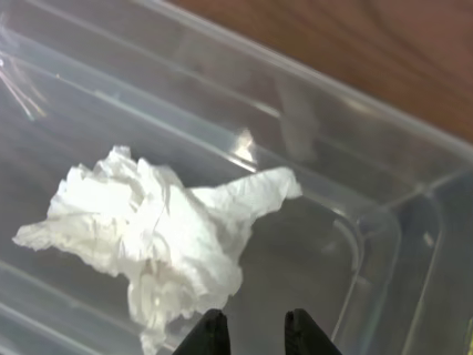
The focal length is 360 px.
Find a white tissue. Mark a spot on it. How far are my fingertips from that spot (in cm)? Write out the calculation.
Where the fingertips would meet: at (249, 328), depth ≈ 9.5 cm
White tissue: at (153, 231), depth ≈ 17.5 cm
Forward = object depth - fingertip depth = 17.5 - 9.5 = 8.0 cm
Right of the fingertips ≈ -4.7 cm
Down from the fingertips ≈ -1.9 cm
Total distance = sqrt(forward^2 + right^2 + down^2) = sqrt(8.0^2 + (-4.7)^2 + (-1.9)^2) = 9.5 cm
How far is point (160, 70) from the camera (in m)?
0.189
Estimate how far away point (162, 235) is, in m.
0.174
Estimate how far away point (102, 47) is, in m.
0.194
